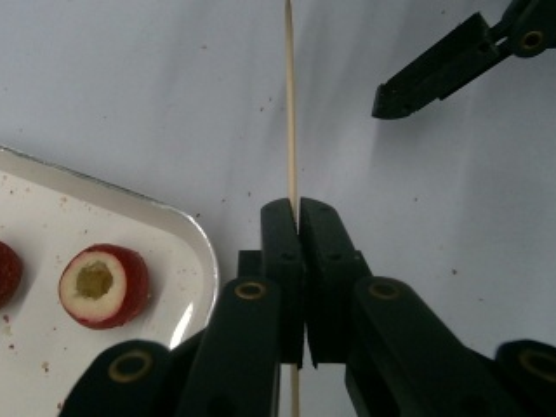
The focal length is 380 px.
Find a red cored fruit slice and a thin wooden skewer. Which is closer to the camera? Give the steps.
Red cored fruit slice: at (103, 284), depth: about 13.6 cm
Thin wooden skewer: at (292, 98), depth: about 16.5 cm
Depths: 13.6 < 16.5
Closer: red cored fruit slice
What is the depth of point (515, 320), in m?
0.14
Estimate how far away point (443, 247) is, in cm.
14.6
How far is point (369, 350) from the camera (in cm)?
6.3
